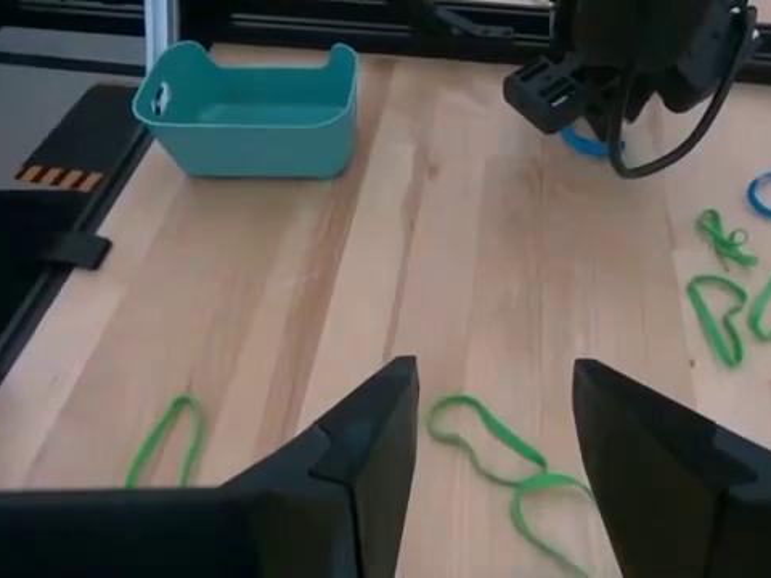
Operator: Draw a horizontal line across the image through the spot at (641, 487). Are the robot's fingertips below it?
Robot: no
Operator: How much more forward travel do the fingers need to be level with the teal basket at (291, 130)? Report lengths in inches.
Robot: 10.8 in
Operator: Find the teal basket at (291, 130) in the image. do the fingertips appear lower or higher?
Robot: lower
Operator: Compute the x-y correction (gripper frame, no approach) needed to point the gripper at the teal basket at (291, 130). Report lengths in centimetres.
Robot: left: 11.9 cm, then up: 3.4 cm
